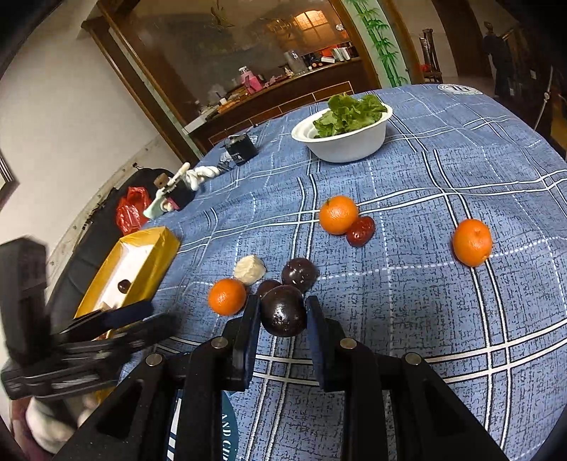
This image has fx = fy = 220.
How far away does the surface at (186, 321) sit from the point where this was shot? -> That's 21.0 centimeters.
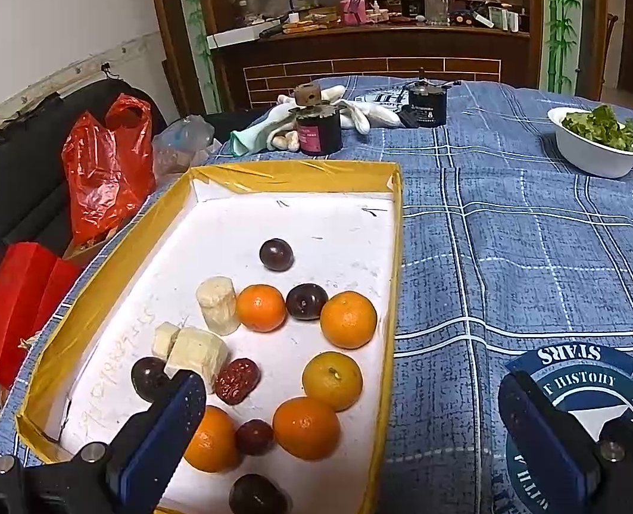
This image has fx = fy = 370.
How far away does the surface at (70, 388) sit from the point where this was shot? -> That's 21.4 centimeters.
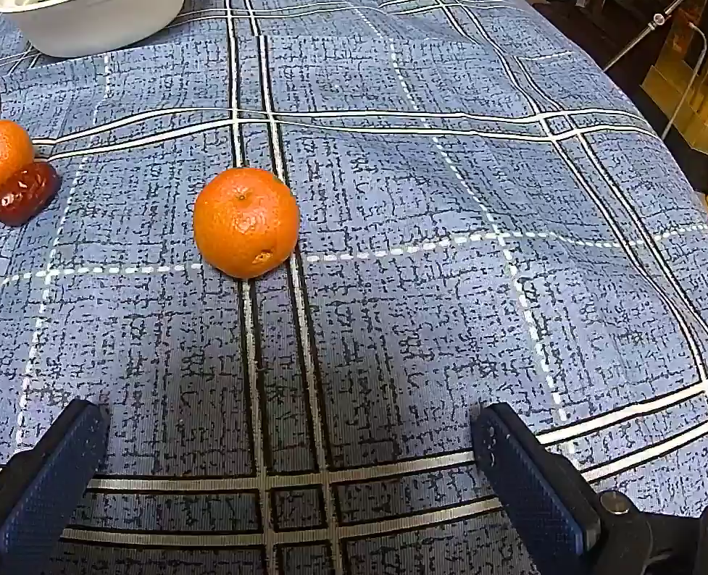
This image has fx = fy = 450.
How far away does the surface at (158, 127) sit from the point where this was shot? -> That's 17.1 centimeters.
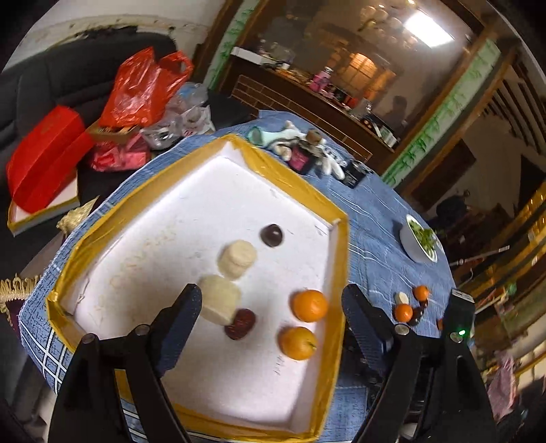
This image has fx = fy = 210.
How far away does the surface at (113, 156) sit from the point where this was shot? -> That's 50.2 centimeters.
